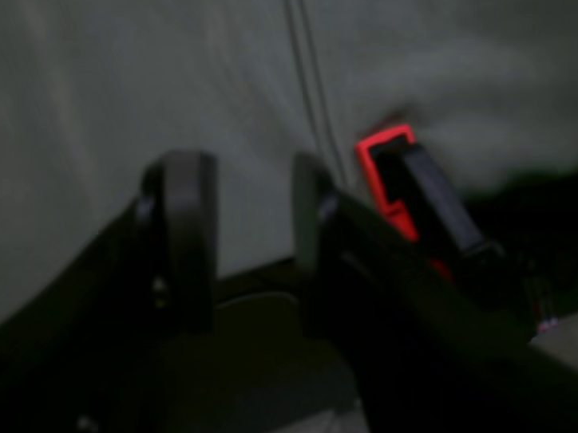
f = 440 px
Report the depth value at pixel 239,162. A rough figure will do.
~21 centimetres
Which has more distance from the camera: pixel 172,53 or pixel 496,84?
Pixel 496,84
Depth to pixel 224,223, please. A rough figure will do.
~21 centimetres
